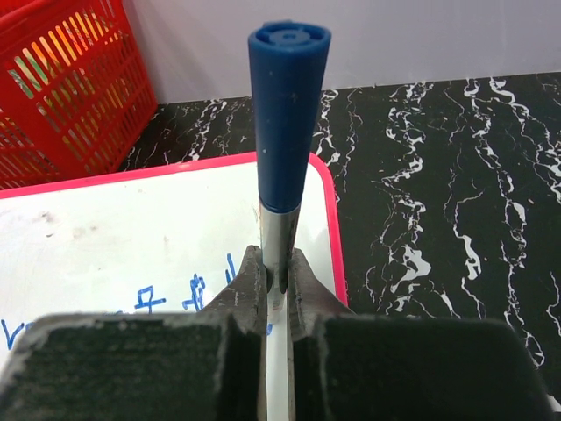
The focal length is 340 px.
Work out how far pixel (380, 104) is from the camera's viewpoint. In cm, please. 53.9 cm from the camera.
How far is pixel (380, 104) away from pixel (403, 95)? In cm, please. About 4.3 cm.
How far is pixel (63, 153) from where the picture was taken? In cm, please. 43.9 cm or so.
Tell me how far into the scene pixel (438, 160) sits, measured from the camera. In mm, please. It's 434 mm away.
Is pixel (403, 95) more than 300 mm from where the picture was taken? yes
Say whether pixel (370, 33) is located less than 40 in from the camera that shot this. yes
